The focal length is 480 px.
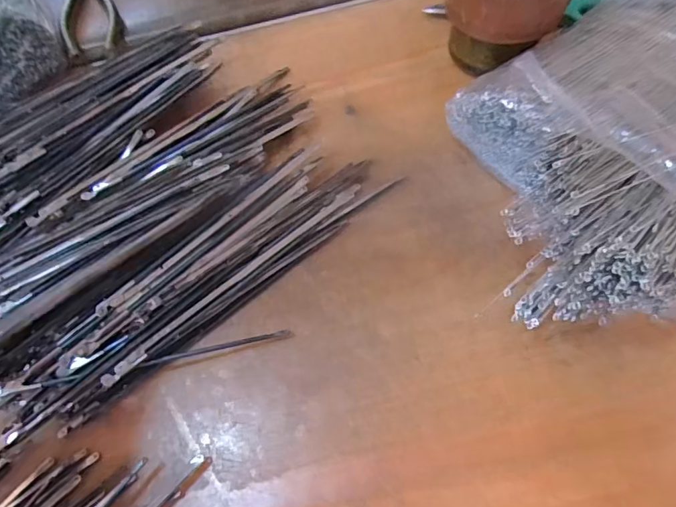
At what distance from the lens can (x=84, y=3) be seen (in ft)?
1.463

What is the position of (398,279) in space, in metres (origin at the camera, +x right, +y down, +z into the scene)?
(0.038, 0.018, 0.305)

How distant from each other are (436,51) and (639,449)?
31.3 centimetres

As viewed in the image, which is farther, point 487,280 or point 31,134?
point 31,134

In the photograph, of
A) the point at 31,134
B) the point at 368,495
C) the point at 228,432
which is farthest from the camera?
the point at 31,134

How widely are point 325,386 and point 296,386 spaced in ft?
0.058

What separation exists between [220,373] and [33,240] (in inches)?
5.72

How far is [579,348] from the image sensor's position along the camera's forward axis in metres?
0.281

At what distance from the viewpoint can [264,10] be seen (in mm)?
429

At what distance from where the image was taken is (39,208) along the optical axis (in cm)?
31.6

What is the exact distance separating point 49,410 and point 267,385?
12.2cm

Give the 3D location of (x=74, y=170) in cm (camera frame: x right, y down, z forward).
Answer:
(-18.3, -5.6, 33.4)

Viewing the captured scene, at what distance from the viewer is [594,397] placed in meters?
0.270

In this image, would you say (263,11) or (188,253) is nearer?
(188,253)

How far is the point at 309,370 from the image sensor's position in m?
0.283

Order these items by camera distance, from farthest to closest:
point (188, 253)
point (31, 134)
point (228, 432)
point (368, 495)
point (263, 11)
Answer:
point (263, 11) > point (31, 134) > point (188, 253) > point (228, 432) > point (368, 495)

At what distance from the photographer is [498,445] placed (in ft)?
0.841

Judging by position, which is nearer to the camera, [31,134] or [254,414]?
[254,414]

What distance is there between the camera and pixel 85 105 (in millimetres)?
366

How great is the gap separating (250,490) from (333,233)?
167 millimetres

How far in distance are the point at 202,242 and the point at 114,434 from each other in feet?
0.420

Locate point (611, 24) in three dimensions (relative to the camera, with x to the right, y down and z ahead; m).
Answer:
(0.170, -0.141, 0.316)

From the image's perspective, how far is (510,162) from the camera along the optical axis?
11.73 inches
